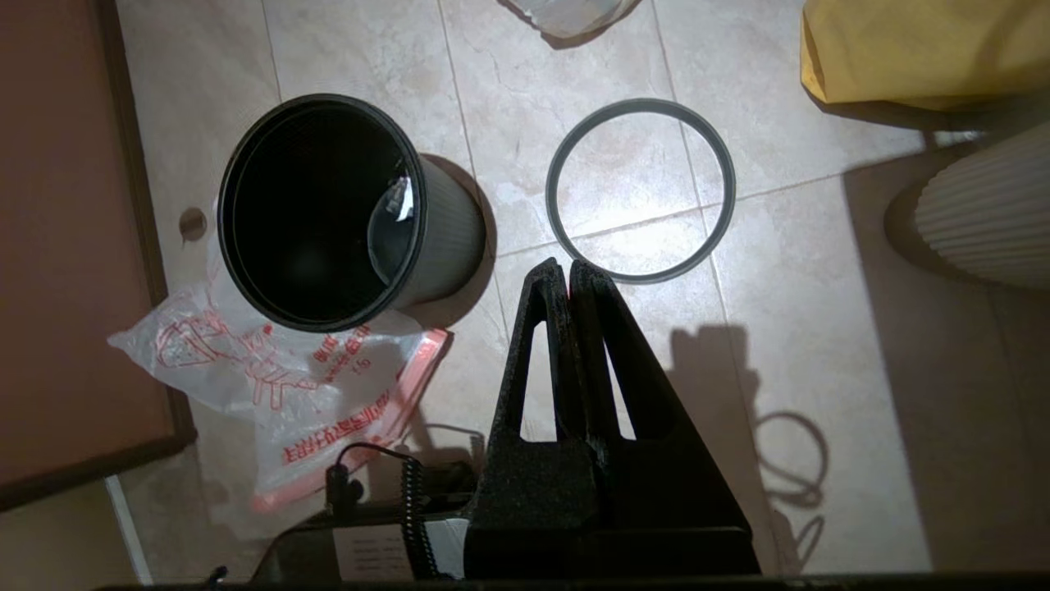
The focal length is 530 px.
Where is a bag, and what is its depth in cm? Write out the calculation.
Pixel: (326, 388)
Edges: (207, 273), (370, 441)
Size in pixels = sqrt((370 - 207)^2 + (441 - 273)^2) = 234 px
True size: about 35.1 cm
Distance from the camera = focal length * true size / size in pixels = 530 * 35.1 / 234 = 79.5 cm
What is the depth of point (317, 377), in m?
0.794
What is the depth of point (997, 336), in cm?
63.5
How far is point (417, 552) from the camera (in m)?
0.537
